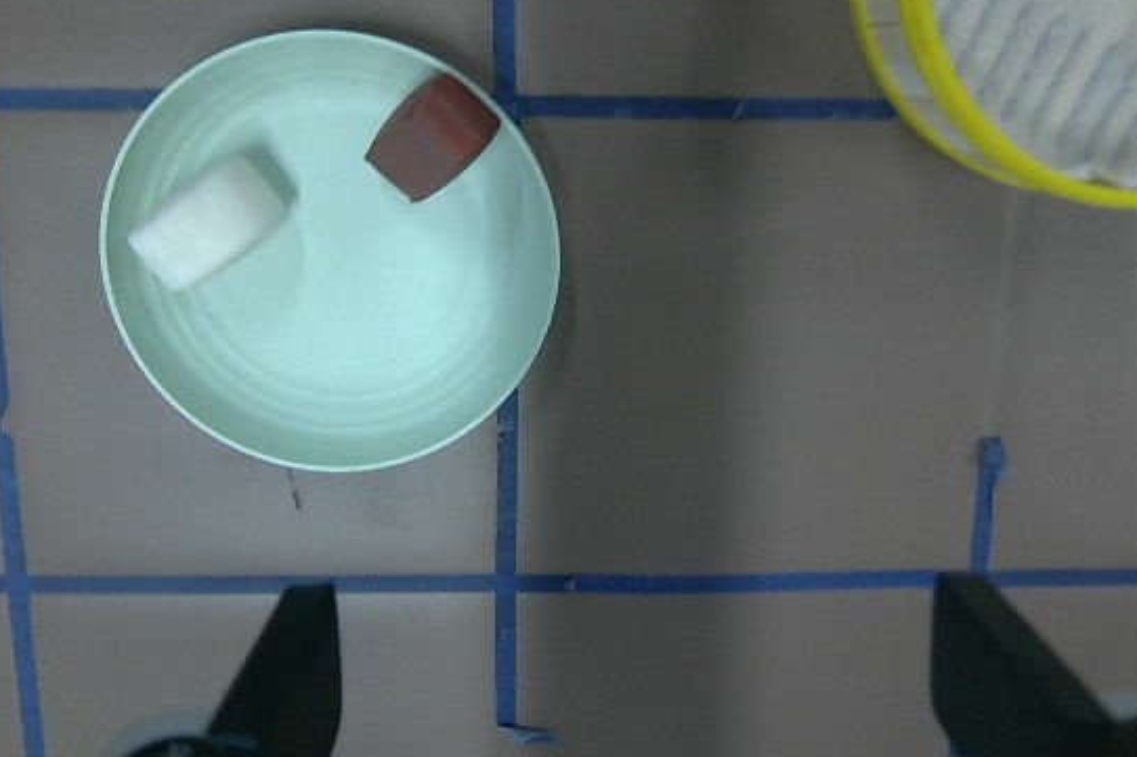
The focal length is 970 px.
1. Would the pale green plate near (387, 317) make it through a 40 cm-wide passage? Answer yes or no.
Yes.
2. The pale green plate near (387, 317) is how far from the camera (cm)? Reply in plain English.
I'd estimate 45.3 cm.
